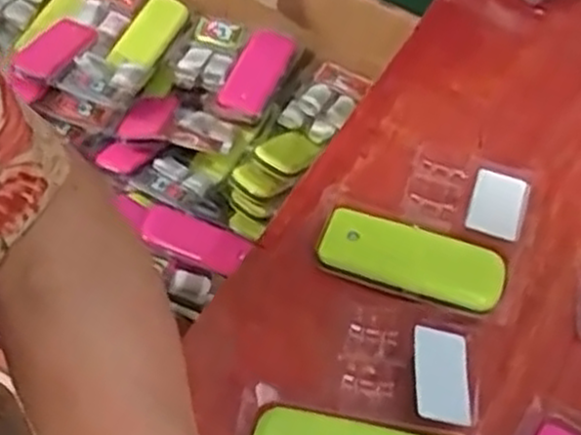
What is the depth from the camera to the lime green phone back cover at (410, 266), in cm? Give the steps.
Edges: (322, 233), (504, 287)
Actual span across the view ~ 10.9 cm
Apparent span = sqrt((504 - 322)**2 + (287 - 233)**2) = 190 px
Focal length ~ 770 px
Distance from the camera = focal length * actual span / apparent span = 770 * 10.9 / 190 = 44.2 cm
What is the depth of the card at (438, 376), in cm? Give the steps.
Edges: (439, 329), (444, 423)
Actual span across the view ~ 4.9 cm
Apparent span = sqrt((444 - 439)**2 + (423 - 329)**2) = 94 px
Distance from the camera = focal length * actual span / apparent span = 770 * 4.9 / 94 = 40.1 cm
